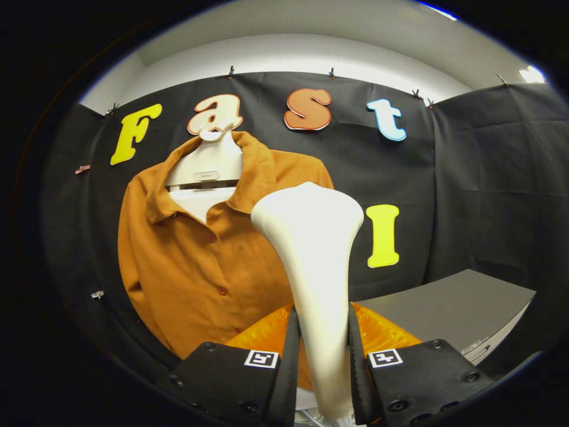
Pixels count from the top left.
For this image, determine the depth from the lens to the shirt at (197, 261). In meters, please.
0.271 m
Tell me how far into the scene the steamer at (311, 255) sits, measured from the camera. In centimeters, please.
11.9 cm
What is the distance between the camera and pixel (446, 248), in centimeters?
74.5 cm
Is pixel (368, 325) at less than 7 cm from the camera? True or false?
false
